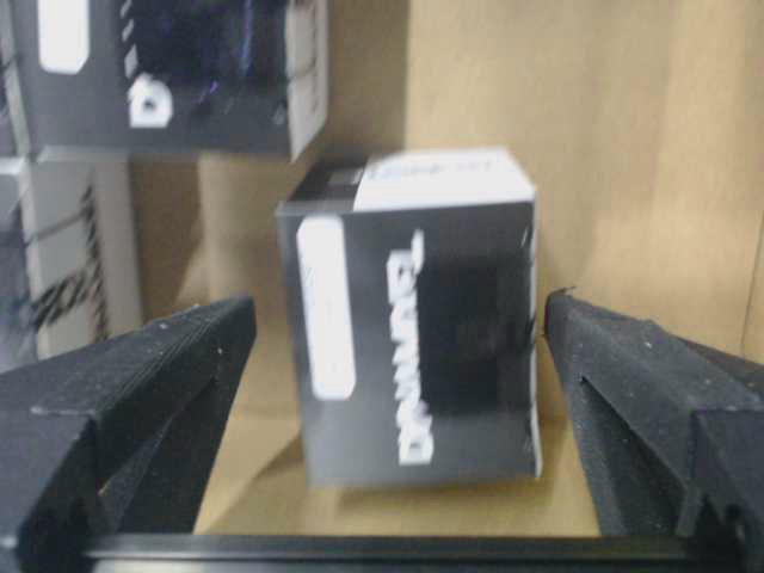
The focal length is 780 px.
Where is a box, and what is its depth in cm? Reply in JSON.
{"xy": [407, 247], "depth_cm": 14.2}
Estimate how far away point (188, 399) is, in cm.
12.1
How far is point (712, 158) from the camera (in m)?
0.185
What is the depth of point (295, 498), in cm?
17.8
